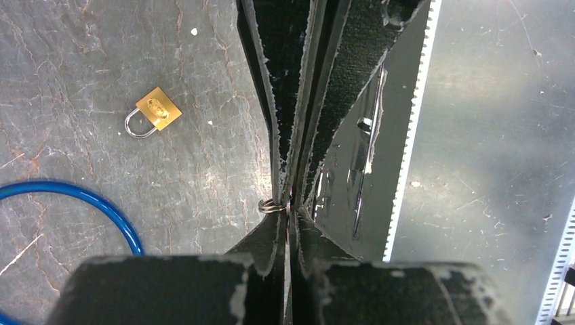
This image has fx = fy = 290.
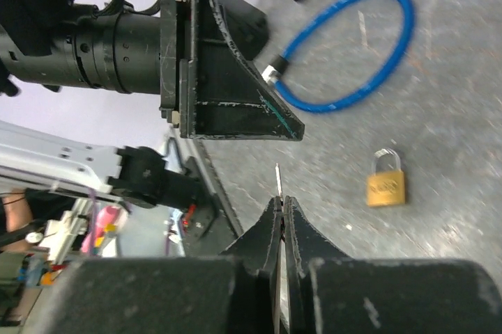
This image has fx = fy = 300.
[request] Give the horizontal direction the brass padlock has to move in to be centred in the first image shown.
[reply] right
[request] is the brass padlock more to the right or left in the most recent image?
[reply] right
